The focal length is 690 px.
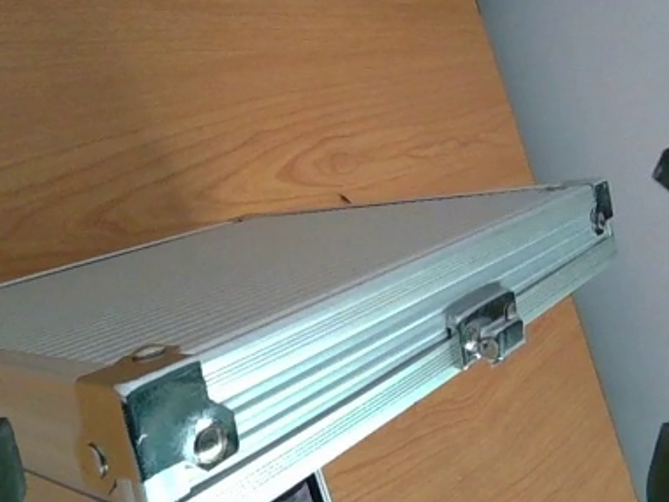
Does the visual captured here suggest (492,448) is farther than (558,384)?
No

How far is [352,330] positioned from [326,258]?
52mm

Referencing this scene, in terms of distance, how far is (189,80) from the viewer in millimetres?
433

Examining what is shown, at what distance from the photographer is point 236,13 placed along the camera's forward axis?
1.556 ft

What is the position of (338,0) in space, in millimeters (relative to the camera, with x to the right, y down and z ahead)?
(4, -208, 562)

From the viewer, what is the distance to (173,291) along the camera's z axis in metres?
0.193

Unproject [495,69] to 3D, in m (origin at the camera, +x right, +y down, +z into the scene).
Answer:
(0.175, -0.197, 0.738)

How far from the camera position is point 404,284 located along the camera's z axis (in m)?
0.159

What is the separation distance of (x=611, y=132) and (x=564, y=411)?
29.8 centimetres

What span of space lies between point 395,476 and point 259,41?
1.067 ft

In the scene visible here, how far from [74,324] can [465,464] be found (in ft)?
1.483

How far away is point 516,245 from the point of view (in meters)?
0.198

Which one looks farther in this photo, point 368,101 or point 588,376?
point 588,376

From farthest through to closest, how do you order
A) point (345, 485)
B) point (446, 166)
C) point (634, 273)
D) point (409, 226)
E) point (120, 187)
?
point (634, 273) → point (446, 166) → point (345, 485) → point (120, 187) → point (409, 226)

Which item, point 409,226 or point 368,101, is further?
point 368,101

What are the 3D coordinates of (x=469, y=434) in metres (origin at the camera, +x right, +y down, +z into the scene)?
(0.110, 0.149, 0.573)

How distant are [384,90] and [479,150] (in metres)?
0.142

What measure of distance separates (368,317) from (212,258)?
0.114 m

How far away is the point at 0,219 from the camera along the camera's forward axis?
1.095 feet

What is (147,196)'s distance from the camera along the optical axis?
39.5 cm

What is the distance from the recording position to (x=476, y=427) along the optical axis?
58.1 centimetres

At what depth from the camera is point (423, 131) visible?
612mm

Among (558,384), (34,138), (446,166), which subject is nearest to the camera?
(34,138)
